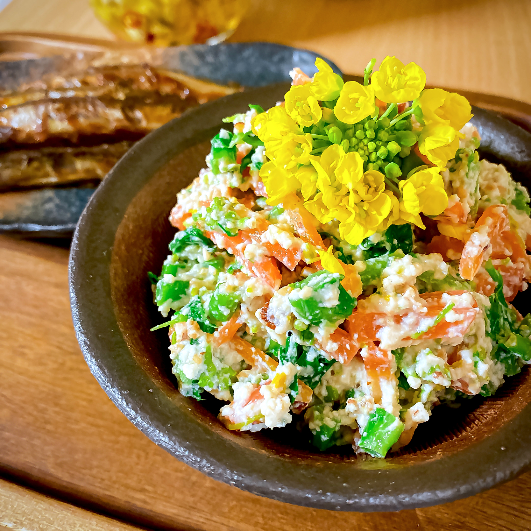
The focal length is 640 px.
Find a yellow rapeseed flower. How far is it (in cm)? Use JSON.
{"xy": [422, 196], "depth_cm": 13.9}
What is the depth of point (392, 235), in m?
0.149
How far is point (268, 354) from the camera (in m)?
0.151
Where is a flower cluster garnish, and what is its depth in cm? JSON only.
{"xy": [362, 146], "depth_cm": 14.0}
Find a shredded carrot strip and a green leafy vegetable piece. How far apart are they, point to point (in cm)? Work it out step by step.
Shredded carrot strip: at (227, 330), depth ≈ 15.1 cm
Green leafy vegetable piece: at (319, 298), depth ≈ 13.7 cm
Difference across the image ≈ 2.2 cm
Depth difference = 15.1 - 13.7 = 1.4 cm
Straight-line distance = sqrt(difference across the image^2 + depth difference^2) = sqrt(2.2^2 + 1.4^2) = 2.6 cm
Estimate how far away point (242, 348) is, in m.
0.152
